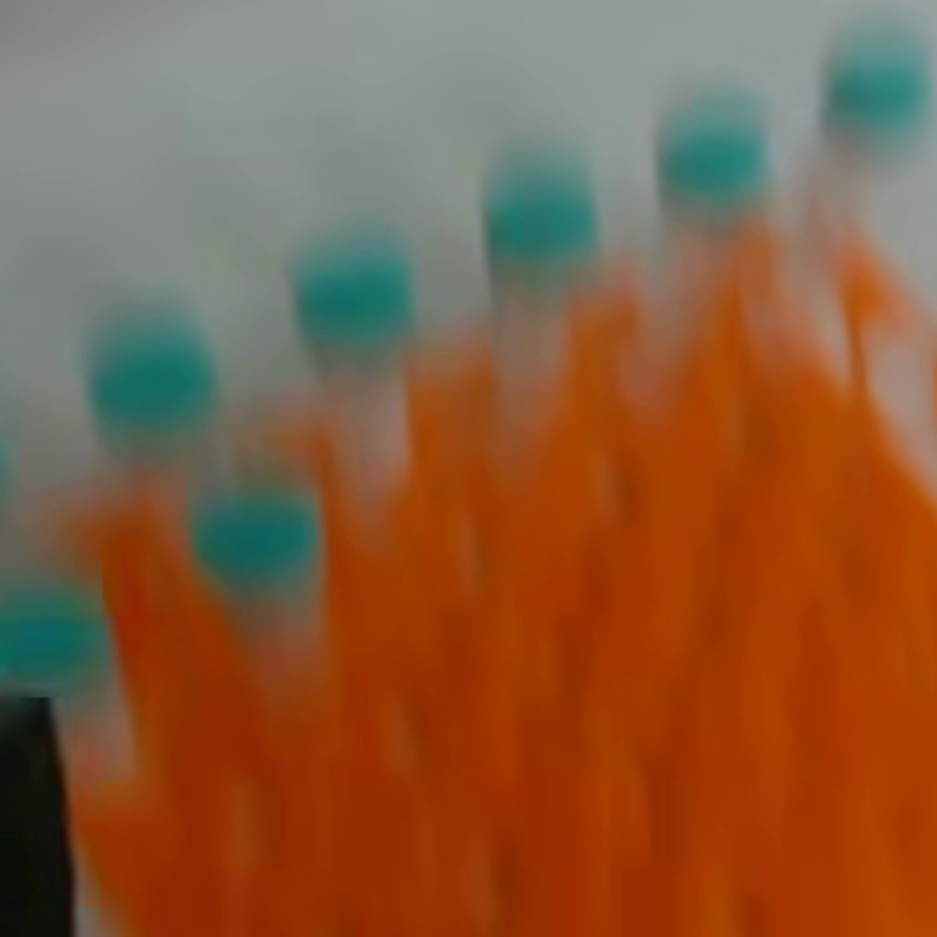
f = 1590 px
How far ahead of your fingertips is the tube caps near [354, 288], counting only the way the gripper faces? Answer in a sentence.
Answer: The along-axis distance from the fingertips to the tube caps near [354, 288] works out to 31.2 centimeters.
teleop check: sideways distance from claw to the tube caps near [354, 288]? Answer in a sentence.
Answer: The off-center distance of the tube caps near [354, 288] from the gripper centerline is 5.2 centimeters to the left.
